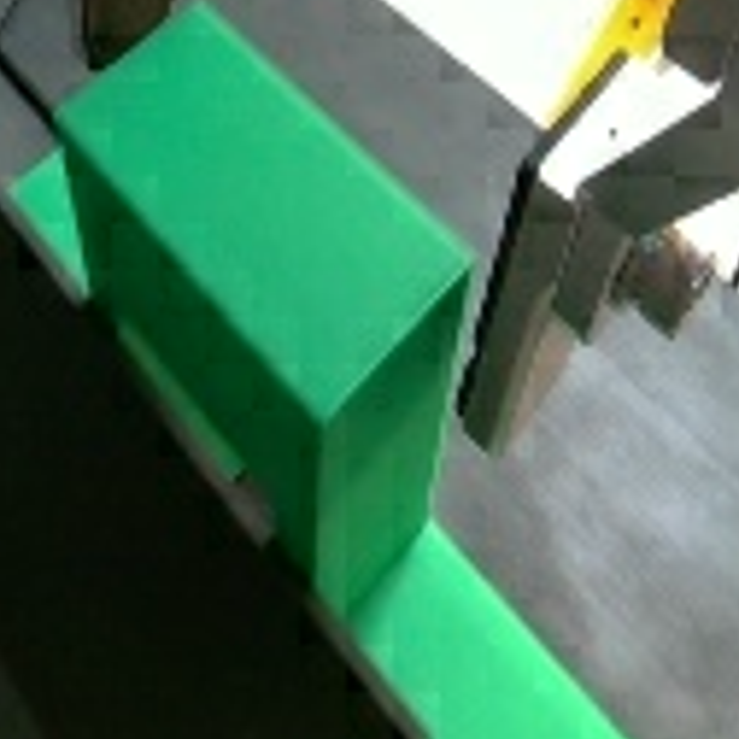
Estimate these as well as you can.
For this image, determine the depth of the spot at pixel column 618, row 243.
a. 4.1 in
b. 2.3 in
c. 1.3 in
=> a
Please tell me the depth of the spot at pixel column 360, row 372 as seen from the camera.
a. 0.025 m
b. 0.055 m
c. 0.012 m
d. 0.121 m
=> d
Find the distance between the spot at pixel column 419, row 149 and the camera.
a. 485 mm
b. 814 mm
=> a
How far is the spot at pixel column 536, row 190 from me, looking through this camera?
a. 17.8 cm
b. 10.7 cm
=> b
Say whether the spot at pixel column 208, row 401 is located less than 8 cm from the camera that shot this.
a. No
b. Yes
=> a
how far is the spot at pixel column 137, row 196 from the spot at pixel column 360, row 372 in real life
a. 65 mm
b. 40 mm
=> b
